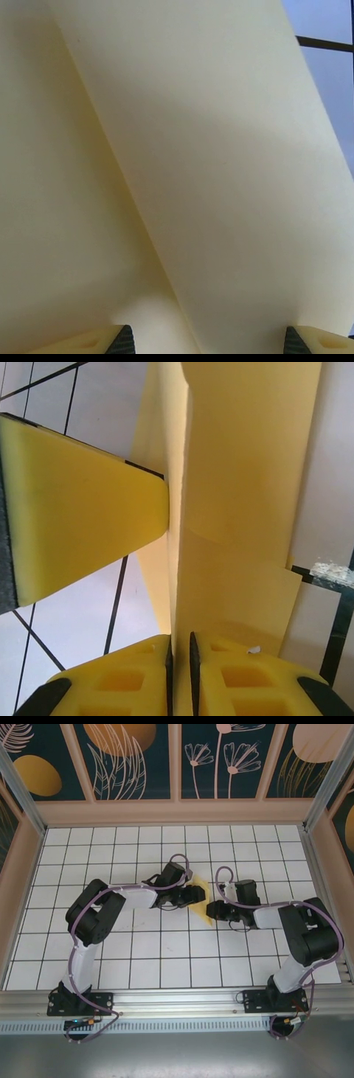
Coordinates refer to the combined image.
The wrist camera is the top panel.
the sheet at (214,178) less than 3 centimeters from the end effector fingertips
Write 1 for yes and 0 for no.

0

